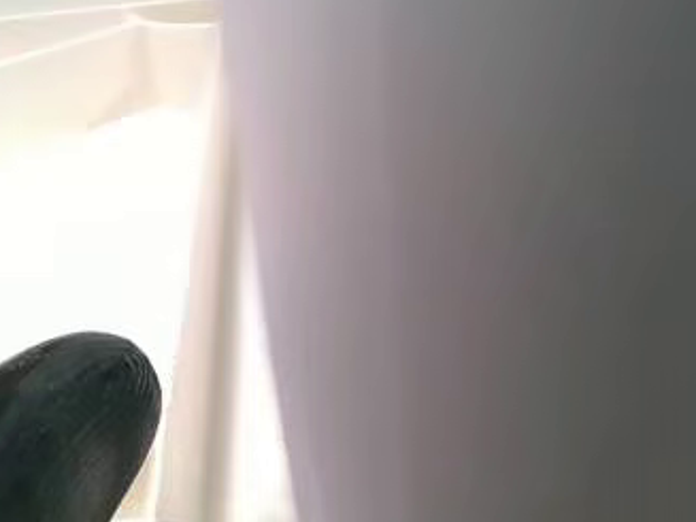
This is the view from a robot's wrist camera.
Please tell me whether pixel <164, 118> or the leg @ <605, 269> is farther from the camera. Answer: pixel <164, 118>
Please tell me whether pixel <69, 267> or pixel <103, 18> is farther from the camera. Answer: pixel <103, 18>
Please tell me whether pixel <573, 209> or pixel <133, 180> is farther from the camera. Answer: pixel <133, 180>
